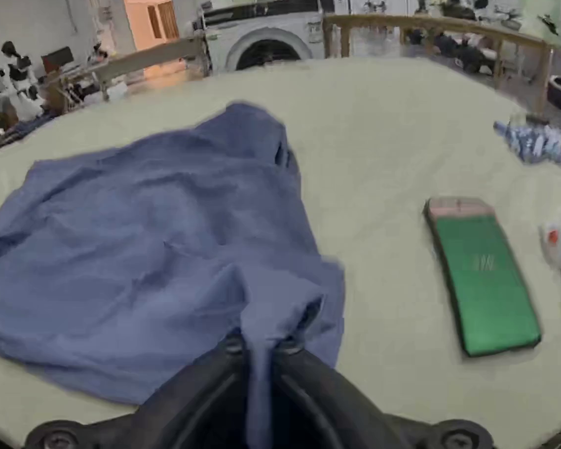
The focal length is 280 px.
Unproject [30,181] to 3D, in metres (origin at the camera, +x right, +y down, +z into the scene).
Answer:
(-0.498, -0.079, 0.407)

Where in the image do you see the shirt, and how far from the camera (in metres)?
(142, 237), 0.257 metres

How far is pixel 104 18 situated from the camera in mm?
4078

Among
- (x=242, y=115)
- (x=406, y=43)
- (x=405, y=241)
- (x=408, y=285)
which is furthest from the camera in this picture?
(x=406, y=43)

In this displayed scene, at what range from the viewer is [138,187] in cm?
32.1

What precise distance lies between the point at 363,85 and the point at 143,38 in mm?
6774

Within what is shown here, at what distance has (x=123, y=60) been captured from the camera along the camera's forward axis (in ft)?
4.062

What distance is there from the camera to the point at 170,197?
0.965 ft

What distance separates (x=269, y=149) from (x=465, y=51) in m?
4.250

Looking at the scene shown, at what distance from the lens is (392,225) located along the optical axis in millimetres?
263

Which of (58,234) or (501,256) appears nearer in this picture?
(501,256)

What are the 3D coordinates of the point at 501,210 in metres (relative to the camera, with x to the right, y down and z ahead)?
(0.249, -0.011, 0.254)

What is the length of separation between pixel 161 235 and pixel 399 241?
0.226 meters

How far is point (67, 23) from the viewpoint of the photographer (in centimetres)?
363.0

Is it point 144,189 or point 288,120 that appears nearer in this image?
point 144,189

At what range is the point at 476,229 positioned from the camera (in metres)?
0.238

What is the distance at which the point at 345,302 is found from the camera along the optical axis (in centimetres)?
21.1

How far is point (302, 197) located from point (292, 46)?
125.5 centimetres
